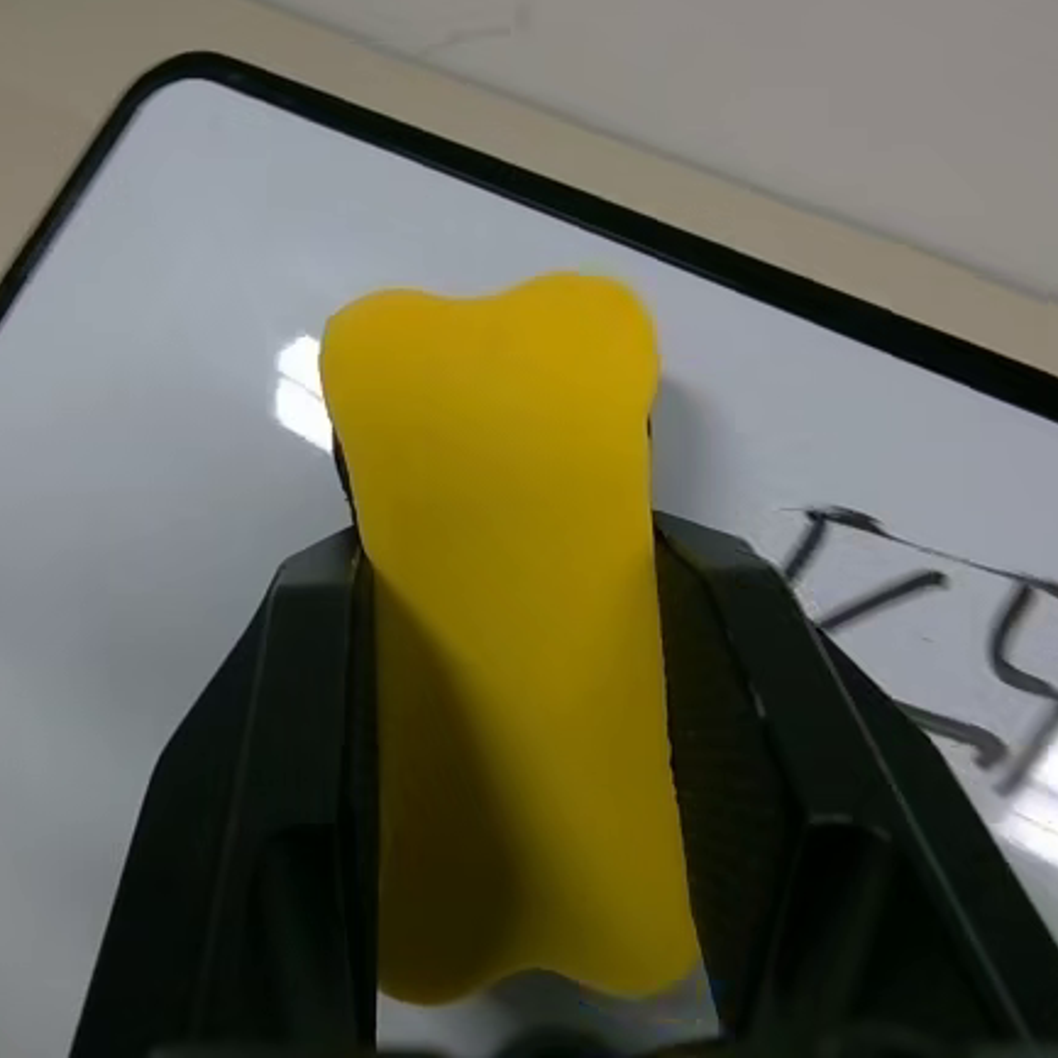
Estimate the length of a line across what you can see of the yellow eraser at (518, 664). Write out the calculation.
Actual span ≈ 6.5 cm
Endpoints: (482, 297), (549, 971)
Span in pixels = √((549 − 482)² + (971 − 297)²) = 677 px
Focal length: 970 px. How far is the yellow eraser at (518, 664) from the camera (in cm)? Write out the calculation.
Depth = focal length × actual span / span in pixels = 970 × 6.5 / 677 = 9.3 cm
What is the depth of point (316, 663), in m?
0.074
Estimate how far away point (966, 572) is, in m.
0.106
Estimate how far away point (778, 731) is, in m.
0.066
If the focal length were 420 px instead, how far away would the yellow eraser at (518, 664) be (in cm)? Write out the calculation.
Depth = focal length × actual span / span in pixels = 420 × 6.5 / 677 = 4.0 cm
